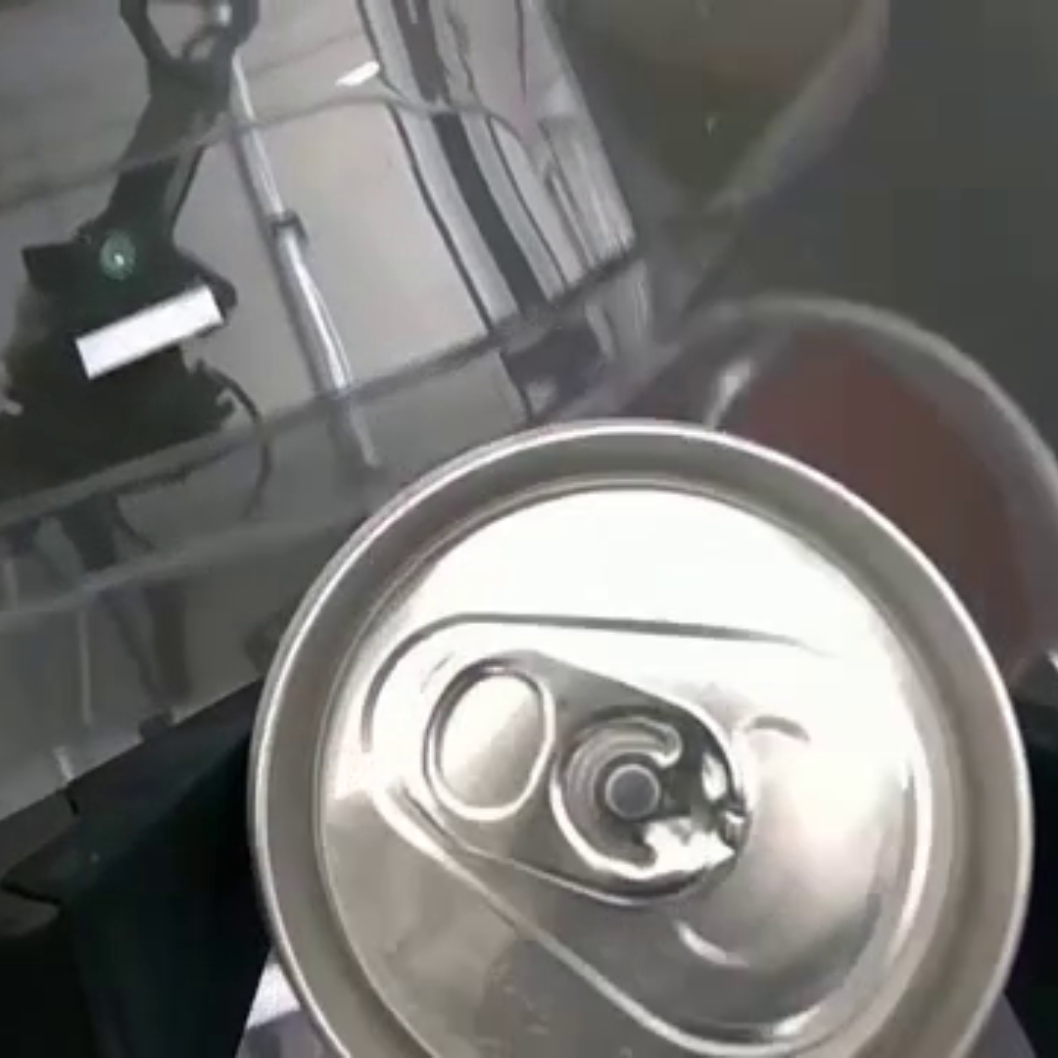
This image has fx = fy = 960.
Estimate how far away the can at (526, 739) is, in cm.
7.5
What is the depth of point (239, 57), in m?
0.231
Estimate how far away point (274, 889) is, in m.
0.074
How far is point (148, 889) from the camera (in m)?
0.067
